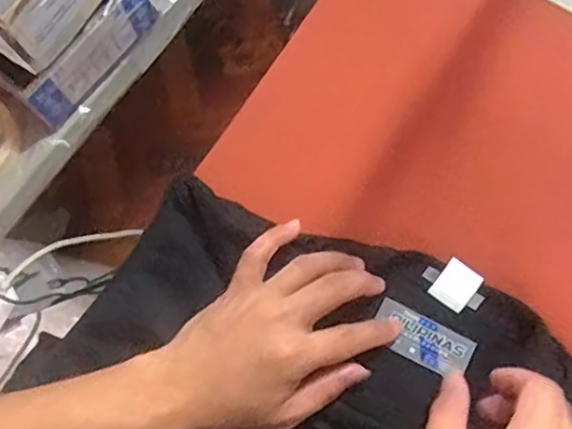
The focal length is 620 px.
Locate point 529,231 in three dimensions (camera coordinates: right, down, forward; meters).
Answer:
(0.180, 0.013, 0.457)

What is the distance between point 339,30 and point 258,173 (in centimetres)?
12.3

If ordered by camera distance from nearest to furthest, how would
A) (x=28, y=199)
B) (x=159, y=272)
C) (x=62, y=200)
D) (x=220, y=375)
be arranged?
1. (x=220, y=375)
2. (x=159, y=272)
3. (x=28, y=199)
4. (x=62, y=200)

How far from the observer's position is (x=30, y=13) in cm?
48.3

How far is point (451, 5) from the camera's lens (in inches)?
18.85

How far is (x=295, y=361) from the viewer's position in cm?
36.8

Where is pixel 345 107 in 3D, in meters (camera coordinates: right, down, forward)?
(0.044, -0.078, 0.454)

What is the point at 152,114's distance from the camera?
1438mm

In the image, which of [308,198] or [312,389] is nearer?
[312,389]

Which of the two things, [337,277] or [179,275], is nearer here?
[337,277]

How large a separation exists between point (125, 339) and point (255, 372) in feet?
0.410

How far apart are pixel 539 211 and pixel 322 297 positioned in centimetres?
18.7

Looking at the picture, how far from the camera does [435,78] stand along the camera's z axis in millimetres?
466

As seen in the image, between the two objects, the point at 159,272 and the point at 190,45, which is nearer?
the point at 159,272

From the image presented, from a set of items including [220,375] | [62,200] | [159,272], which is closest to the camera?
[220,375]

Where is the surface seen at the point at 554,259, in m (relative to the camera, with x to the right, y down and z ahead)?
(0.197, 0.033, 0.454)

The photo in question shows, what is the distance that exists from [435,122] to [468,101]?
3.1 cm

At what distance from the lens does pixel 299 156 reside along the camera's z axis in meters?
0.447

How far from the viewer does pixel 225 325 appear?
38.3cm

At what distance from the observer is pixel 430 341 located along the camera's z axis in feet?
1.372

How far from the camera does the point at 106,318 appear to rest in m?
0.444

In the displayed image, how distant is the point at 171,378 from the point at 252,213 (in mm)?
129

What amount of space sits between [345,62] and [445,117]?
0.280ft
